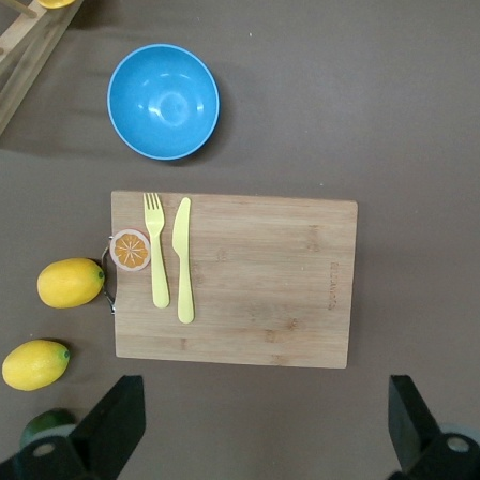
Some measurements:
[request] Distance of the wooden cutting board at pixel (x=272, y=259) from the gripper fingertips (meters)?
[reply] 0.400 m from the fingertips.
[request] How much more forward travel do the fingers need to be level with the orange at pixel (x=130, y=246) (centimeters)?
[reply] Close to 39.5 cm.
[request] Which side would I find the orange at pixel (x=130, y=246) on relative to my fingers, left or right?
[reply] My answer: left.
